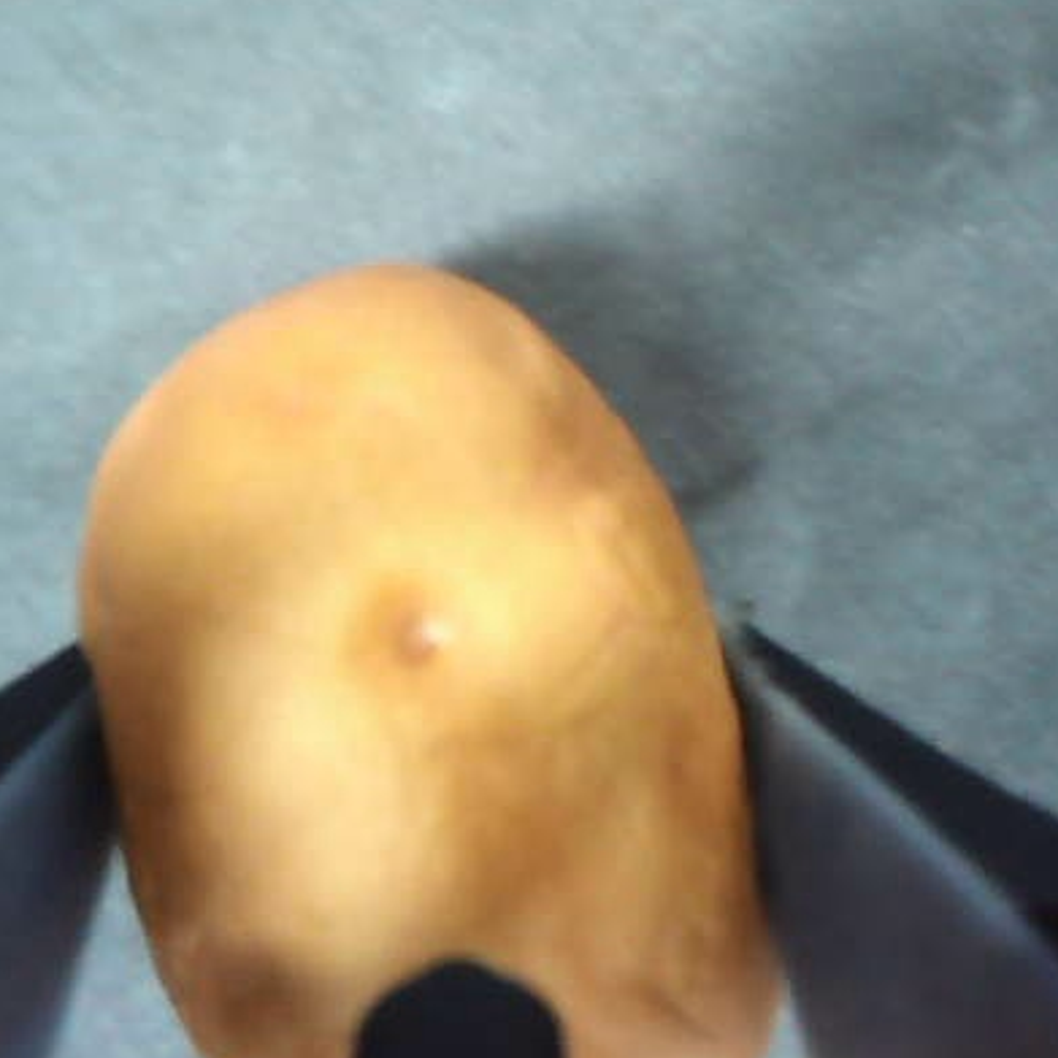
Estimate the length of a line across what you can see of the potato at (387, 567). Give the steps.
Actual size ≈ 5.7 cm
Edges: (329, 277), (466, 956)
Size in pixels = sqrt((466 - 329)^2 + (956 - 277)^2) = 693 px
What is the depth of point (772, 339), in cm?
14.3
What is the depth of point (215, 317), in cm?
14.0
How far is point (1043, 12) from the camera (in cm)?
14.2
